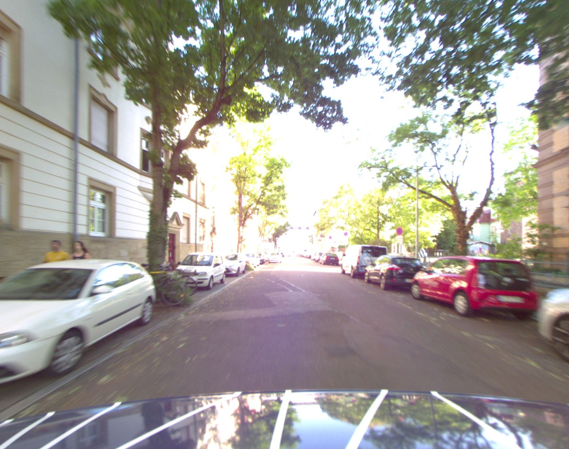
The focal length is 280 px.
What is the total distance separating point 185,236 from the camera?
19.2m

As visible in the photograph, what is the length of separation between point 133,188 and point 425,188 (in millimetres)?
17398

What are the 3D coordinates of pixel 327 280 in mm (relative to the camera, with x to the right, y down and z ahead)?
(2383, 3128, 15496)

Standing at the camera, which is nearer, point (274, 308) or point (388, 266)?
point (274, 308)

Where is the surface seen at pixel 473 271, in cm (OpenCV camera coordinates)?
(440, 111, 646)

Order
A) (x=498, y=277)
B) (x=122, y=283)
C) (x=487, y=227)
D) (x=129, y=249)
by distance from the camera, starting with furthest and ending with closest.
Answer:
(x=487, y=227) → (x=129, y=249) → (x=498, y=277) → (x=122, y=283)

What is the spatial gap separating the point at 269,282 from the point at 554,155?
677 inches

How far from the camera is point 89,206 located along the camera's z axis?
1021 cm

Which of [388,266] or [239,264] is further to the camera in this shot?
[239,264]

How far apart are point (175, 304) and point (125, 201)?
20.5 ft

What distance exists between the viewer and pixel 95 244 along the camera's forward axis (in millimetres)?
10028

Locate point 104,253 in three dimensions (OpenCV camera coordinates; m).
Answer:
(-6.58, 1.09, 10.47)

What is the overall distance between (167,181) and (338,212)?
28.3 m

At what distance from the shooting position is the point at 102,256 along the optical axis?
10306 mm

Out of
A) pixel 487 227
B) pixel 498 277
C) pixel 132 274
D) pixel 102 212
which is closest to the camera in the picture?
pixel 132 274

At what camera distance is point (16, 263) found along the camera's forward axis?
706 centimetres

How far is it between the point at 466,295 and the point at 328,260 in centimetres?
2417

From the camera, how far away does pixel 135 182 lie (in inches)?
505

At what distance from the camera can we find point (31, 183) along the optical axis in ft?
25.3

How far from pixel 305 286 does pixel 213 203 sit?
15662mm

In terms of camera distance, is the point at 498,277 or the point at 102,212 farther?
the point at 102,212

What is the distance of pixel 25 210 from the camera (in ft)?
24.6

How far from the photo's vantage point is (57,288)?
435 cm
